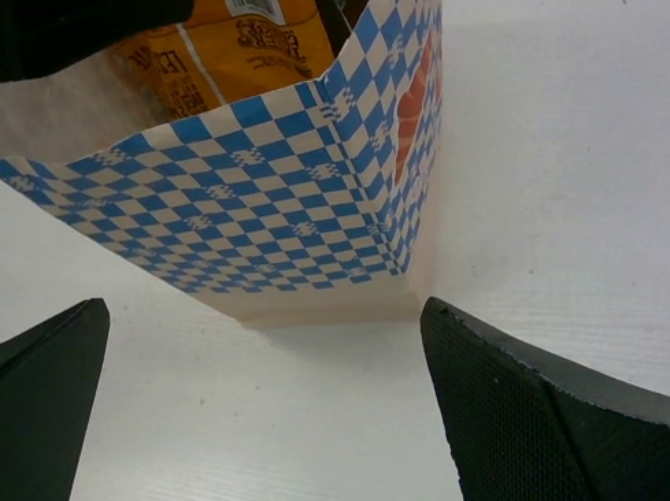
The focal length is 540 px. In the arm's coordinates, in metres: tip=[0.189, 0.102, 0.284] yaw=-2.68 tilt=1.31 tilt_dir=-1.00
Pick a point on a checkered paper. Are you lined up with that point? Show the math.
Checkered paper: pixel (269, 192)
Going straight down, the gripper lands at: (414, 400)
Gap right in the image: about -0.021 m
Gap up in the image: about 0.065 m
Image right, in the arm's axes = (cos(yaw), sin(yaw)) = (cos(-2.68), sin(-2.68)) = (-0.895, -0.445)
Image up, in the arm's axes = (-sin(yaw), cos(yaw)) = (0.445, -0.895)
Move = gap right * image right + gap up * image up = -0.021 * (-0.895, -0.445) + 0.065 * (0.445, -0.895) = (0.048, -0.049) m
Goal = tip + move = (0.189, 0.102) + (0.048, -0.049) = (0.237, 0.053) m
Length of the move = sqrt(0.048^2 + (-0.049)^2) = 0.069 m
Lined up (within 0.02 m)? 0.069 >= 0.02, so no
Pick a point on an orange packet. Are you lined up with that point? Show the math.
Orange packet: pixel (252, 39)
Going straight down, the gripper lands at: (414, 400)
Gap right in the image: about -0.044 m
Gap up in the image: about 0.187 m
Image right, in the arm's axes = (cos(yaw), sin(yaw)) = (cos(-2.68), sin(-2.68)) = (-0.895, -0.445)
Image up, in the arm's axes = (-sin(yaw), cos(yaw)) = (0.445, -0.895)
Move = gap right * image right + gap up * image up = -0.044 * (-0.895, -0.445) + 0.187 * (0.445, -0.895) = (0.123, -0.148) m
Goal = tip + move = (0.189, 0.102) + (0.123, -0.148) = (0.312, -0.046) m
Length of the move = sqrt(0.123^2 + (-0.148)^2) = 0.192 m
Lined up (within 0.02 m)? 0.192 >= 0.02, so no
